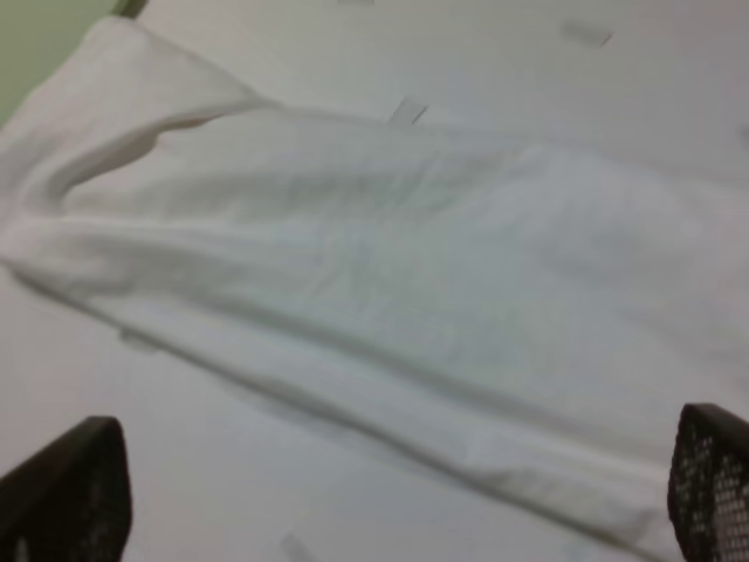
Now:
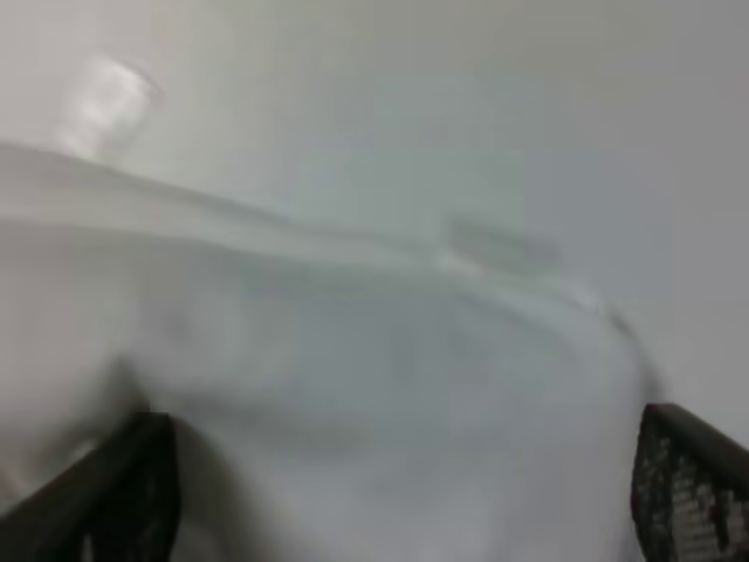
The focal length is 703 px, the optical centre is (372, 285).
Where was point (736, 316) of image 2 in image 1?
[659, 173]
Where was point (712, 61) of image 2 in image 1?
[641, 81]
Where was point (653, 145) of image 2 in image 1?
[617, 113]
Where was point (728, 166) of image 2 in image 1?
[651, 118]
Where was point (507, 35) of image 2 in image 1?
[552, 80]
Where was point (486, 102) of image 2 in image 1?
[544, 102]
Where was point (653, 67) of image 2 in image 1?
[616, 86]
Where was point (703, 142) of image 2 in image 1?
[640, 110]
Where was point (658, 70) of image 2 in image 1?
[618, 87]
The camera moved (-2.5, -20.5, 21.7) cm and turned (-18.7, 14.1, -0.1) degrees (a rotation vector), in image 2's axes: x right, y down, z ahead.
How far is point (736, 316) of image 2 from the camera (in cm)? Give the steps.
In image 1: (659, 173)
Lens distortion: small
With the camera's turn undone = (659, 173) rotated by (18.7, -14.1, 0.1) degrees = (491, -68)
Disparity in y = -68 - 316 = -384 px
Pixels from centre = -68 - 285 = -353 px
Depth = (focal length · move down - pixels from centre · move ahead) / disparity = (703 · (-20.5) - (-353) · 21.7) / (-384) = (-14411.5 - (-7660.1)) / (-384) = -6751.4 / (-384) = 17.6 cm
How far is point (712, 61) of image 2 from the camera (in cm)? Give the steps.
In image 1: (641, 81)
Lens distortion: small
With the camera's turn undone = (641, 81) rotated by (18.7, -14.1, 0.1) degrees = (483, -180)
Disparity in y = -180 - 61 = -241 px
Pixels from centre = -180 - 285 = -465 px
Depth = (focal length · move down - pixels from centre · move ahead) / disparity = (703 · (-20.5) - (-465) · 21.7) / (-241) = (-14411.5 - (-10090.5)) / (-241) = -4321 / (-241) = 17.9 cm
